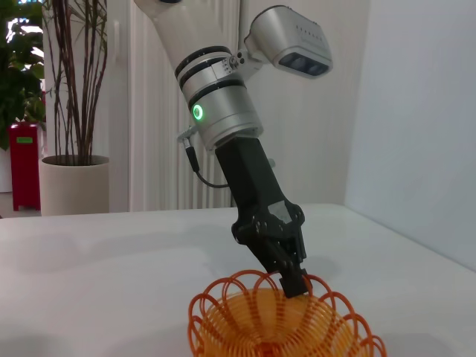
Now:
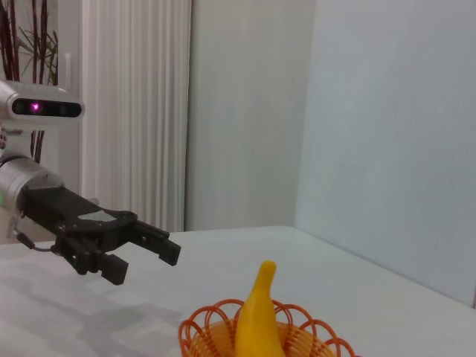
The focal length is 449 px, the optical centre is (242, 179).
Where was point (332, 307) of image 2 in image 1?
[382, 300]
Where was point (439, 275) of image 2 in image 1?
out of view
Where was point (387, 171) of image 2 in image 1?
[451, 148]
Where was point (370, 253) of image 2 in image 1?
[427, 238]
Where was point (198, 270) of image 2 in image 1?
[238, 251]
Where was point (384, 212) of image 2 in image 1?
[446, 194]
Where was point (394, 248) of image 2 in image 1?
[456, 234]
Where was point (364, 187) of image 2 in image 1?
[423, 166]
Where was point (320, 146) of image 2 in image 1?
[375, 118]
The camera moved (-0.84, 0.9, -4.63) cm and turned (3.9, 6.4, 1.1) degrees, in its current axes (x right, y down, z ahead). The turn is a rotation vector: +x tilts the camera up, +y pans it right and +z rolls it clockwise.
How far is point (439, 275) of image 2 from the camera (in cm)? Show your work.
Same point in image 1: out of view, so can't triangulate
Depth ≈ 61.6 cm
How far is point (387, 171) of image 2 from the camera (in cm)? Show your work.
Same point in image 1: (451, 148)
Lens distortion: small
Without the rotation = (451, 148) rotated by (-3.9, -6.4, -1.1) degrees = (392, 176)
Parallax in x = 392 - 387 = 5 px, too small to triangulate
Depth ≈ 69.0 cm
